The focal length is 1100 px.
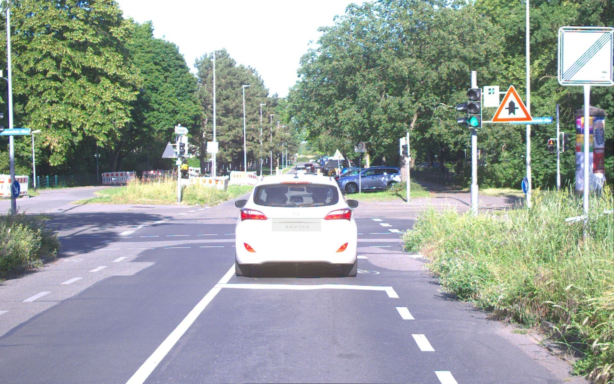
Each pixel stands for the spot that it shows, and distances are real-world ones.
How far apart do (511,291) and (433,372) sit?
126 inches

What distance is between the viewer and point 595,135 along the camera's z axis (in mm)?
52394

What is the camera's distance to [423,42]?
57679 mm

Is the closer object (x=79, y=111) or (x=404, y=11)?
(x=404, y=11)

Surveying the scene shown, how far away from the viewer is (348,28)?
55879 mm

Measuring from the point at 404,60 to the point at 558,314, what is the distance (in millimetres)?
44939

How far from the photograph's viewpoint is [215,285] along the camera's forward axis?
48.7ft

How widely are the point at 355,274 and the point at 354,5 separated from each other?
4551 cm

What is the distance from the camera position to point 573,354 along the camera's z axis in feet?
30.6

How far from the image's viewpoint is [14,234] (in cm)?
1743

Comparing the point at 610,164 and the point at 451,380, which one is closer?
the point at 451,380

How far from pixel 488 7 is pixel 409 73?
13715mm

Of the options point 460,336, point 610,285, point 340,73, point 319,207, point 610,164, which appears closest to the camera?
point 610,285

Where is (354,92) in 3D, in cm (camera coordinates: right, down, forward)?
(260, -506, 5800)

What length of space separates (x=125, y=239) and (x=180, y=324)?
47.7 feet

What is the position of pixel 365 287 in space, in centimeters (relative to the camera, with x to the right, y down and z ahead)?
(81, 133, 1476)

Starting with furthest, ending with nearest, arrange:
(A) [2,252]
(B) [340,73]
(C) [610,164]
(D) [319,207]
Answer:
(B) [340,73] → (C) [610,164] → (A) [2,252] → (D) [319,207]

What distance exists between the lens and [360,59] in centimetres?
5588

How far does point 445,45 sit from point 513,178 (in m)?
12.9

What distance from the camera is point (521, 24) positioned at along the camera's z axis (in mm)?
61162

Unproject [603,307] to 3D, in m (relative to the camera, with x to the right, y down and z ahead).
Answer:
(2.34, 0.93, 8.60)

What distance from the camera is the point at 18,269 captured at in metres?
17.0

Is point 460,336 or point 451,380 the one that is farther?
point 460,336
